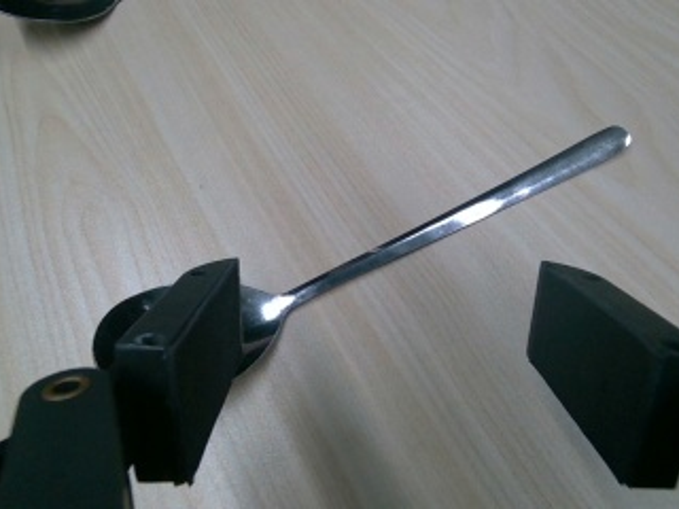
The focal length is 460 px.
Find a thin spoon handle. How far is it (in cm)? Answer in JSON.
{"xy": [605, 143], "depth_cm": 16.4}
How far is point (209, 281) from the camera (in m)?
0.086
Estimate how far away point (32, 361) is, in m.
0.142
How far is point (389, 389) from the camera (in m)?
0.133
